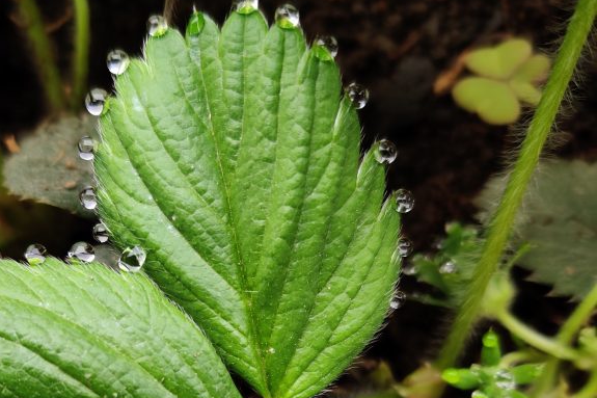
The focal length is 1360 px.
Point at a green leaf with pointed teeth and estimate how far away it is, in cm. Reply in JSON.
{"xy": [252, 200], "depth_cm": 15.2}
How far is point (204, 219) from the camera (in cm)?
15.3
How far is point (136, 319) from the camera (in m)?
0.152
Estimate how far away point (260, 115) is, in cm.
15.0
